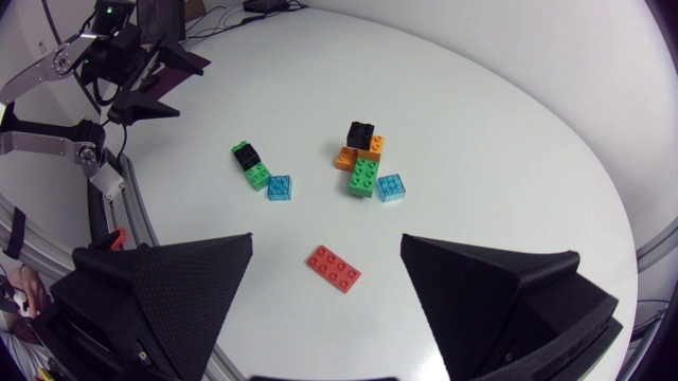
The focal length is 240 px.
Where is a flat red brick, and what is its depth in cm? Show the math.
Position in the image: (334, 268)
Edges: (325, 279), (340, 258)
Span in the image = √((340 - 325)² + (279 - 258)²) = 26 px
Actual span ≈ 3.2 cm
Distance from the camera = focal length × actual span / span in the image = 240 × 3.2 / 26 = 29.5 cm
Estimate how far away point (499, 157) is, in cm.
37.1
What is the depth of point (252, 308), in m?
0.263
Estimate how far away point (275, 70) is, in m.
0.560
